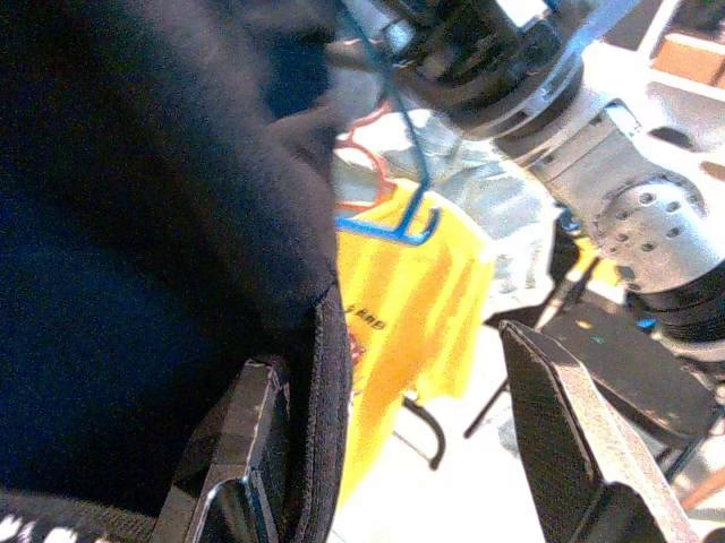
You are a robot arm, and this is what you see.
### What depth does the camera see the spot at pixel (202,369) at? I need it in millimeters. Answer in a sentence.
From where the picture was taken, the spot at pixel (202,369) is about 96 millimeters away.

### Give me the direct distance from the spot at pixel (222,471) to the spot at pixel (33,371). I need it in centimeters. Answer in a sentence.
The vector from the spot at pixel (222,471) to the spot at pixel (33,371) has a length of 5.7 centimeters.

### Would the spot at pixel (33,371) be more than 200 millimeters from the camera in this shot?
no

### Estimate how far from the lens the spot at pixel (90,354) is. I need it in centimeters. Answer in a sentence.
In camera coordinates, the spot at pixel (90,354) has a depth of 10.0 centimeters.

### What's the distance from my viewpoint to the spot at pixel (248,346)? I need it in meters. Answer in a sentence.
The spot at pixel (248,346) is at a depth of 0.097 meters.

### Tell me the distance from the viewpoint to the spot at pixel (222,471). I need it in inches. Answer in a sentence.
In camera coordinates, the spot at pixel (222,471) has a depth of 2.6 inches.

